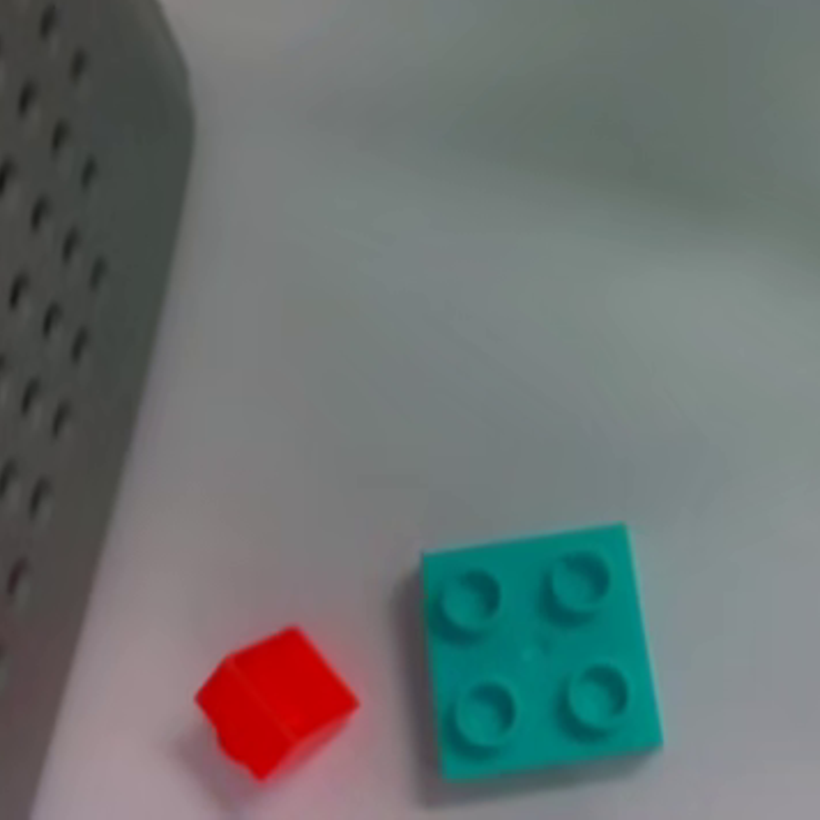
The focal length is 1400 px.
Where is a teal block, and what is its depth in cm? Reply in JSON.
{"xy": [537, 646], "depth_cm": 19.9}
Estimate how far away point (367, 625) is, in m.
0.210
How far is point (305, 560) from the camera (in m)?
0.214
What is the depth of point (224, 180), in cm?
23.7
